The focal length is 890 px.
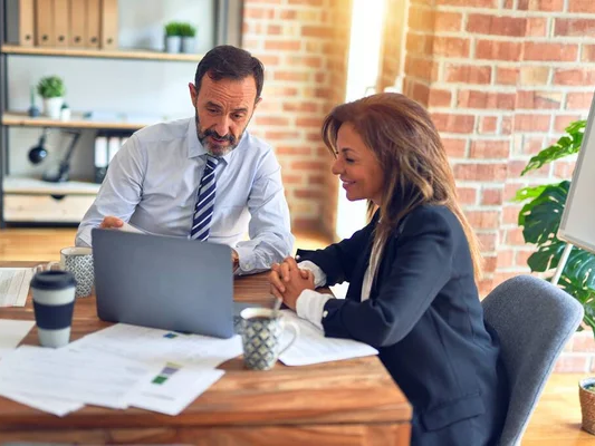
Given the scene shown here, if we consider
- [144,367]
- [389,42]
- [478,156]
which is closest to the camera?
[144,367]

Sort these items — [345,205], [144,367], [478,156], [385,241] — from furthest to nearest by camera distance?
1. [345,205]
2. [478,156]
3. [385,241]
4. [144,367]

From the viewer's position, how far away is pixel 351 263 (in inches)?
81.6

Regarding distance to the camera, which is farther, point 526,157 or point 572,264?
point 526,157

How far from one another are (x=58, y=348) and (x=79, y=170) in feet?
12.7

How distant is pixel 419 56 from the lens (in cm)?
323

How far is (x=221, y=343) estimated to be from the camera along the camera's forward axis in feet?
5.29

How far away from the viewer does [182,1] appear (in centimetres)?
520

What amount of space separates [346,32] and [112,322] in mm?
3416

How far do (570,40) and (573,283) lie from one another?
3.14ft

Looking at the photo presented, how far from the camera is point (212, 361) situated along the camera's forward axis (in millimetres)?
1522

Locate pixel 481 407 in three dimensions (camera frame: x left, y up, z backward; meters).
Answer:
(-0.36, -0.36, -1.73)

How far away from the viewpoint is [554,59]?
3205 millimetres

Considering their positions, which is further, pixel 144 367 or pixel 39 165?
pixel 39 165

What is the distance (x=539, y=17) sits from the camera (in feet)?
10.3

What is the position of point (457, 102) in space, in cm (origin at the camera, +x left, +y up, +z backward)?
(-56, 42, -310)

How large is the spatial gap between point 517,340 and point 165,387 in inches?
31.4

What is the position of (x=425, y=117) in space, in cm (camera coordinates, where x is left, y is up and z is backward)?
(-26, 22, -182)

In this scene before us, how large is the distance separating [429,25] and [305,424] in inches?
81.2

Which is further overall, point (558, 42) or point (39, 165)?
point (39, 165)

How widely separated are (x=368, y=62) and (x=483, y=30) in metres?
1.66

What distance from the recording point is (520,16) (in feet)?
10.0

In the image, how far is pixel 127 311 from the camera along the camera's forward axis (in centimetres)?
167
